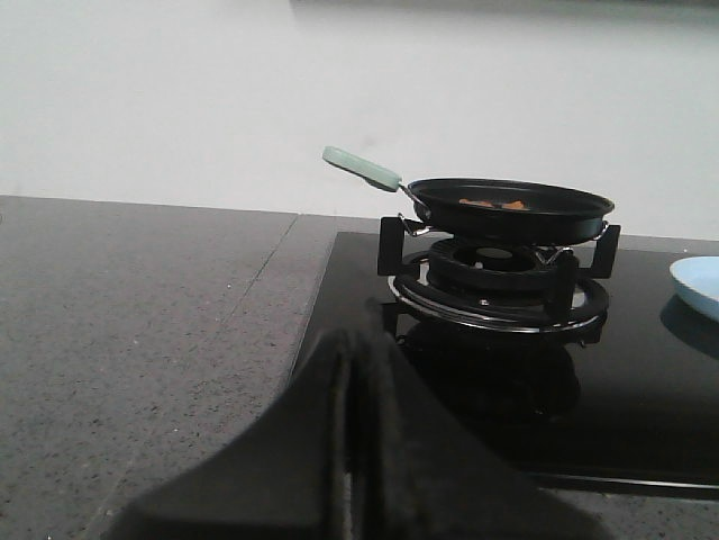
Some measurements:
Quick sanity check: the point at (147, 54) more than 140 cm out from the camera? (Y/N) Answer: N
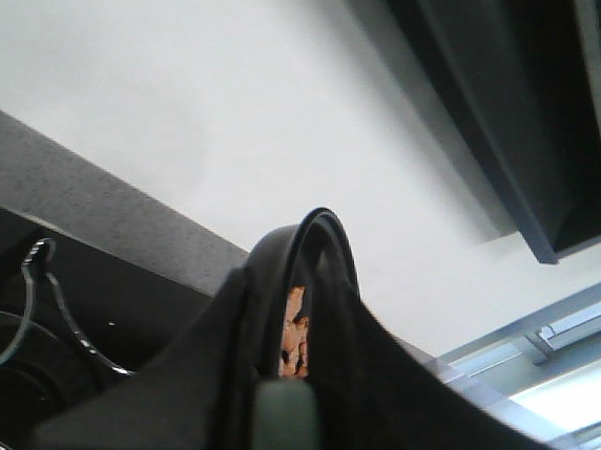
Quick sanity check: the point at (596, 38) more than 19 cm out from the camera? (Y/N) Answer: Y
